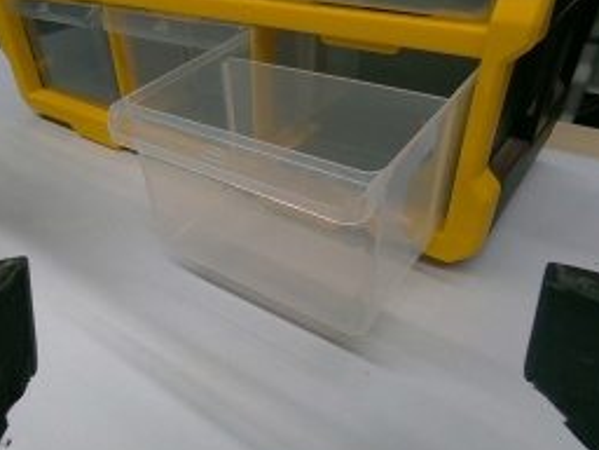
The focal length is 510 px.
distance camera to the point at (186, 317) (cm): 24.6
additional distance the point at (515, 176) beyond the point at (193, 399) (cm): 7.8
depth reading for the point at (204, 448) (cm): 19.2
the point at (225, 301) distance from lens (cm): 25.5
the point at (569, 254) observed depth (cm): 28.7
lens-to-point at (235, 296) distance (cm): 25.9
